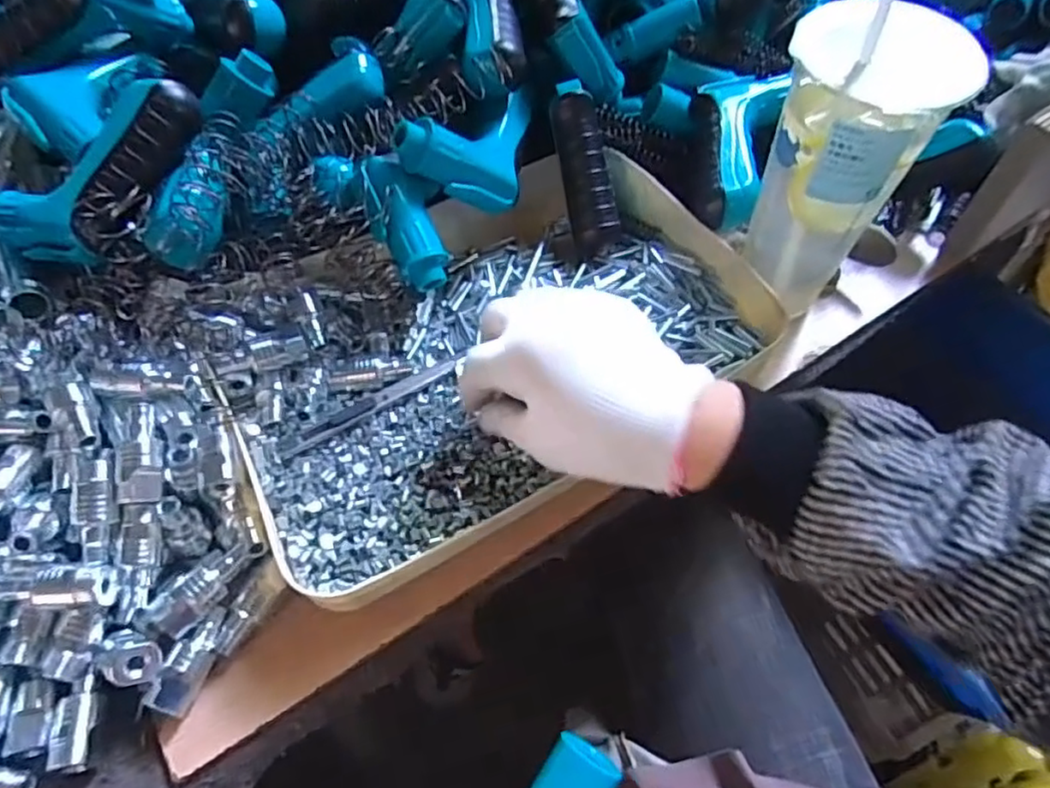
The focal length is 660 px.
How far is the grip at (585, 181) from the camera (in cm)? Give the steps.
Edges: (568, 81), (600, 252)
Real size: about 12.4 cm
Size in the image = sqrt((600 - 568)^2 + (252 - 81)^2) = 174 px
Distance from the camera = focal length * real size / size in the image = 660 * 12.4 / 174 = 47.0 cm
